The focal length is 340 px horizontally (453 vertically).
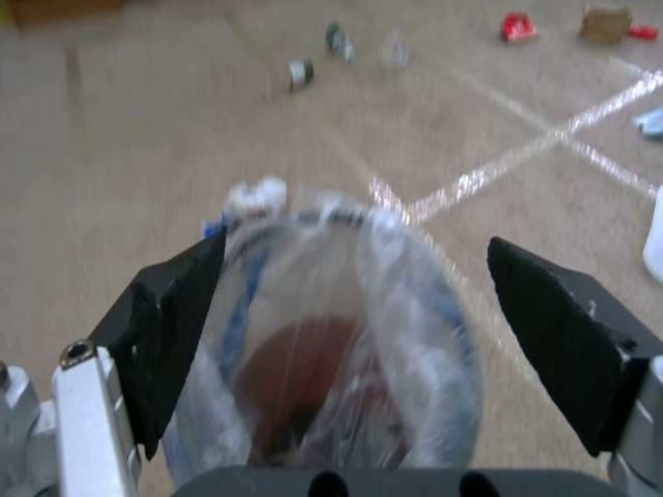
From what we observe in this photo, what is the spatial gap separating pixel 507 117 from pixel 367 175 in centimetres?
47.9

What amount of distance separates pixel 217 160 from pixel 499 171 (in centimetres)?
70.0

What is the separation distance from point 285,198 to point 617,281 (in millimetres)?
656

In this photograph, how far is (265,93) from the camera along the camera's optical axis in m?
1.06

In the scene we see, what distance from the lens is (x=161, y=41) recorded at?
130.6 centimetres

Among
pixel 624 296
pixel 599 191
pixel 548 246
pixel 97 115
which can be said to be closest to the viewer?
pixel 624 296

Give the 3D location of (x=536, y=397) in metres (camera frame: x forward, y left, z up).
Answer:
(0.500, -0.303, -0.169)

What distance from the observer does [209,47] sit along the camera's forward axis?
126.9 cm

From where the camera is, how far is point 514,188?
0.79 meters

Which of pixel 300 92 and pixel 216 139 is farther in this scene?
pixel 300 92

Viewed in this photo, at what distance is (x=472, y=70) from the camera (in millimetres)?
1158

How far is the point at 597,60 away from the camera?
3.991ft

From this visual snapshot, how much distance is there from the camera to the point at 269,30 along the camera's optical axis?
1.36 metres

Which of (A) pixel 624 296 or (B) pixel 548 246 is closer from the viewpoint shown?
(A) pixel 624 296

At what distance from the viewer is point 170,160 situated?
84.9 cm

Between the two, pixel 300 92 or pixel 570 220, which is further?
pixel 300 92

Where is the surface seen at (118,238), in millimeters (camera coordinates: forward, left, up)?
(692, 443, 13)

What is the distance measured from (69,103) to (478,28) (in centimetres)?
149.8

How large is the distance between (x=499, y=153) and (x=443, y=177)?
183 mm

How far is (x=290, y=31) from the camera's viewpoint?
1366 mm

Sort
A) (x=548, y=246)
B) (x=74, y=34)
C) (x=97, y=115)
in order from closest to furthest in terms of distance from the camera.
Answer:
1. (x=548, y=246)
2. (x=97, y=115)
3. (x=74, y=34)

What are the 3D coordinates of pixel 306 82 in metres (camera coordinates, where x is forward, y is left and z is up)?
(1.095, 0.084, 0.400)

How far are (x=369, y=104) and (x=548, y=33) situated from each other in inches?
35.76
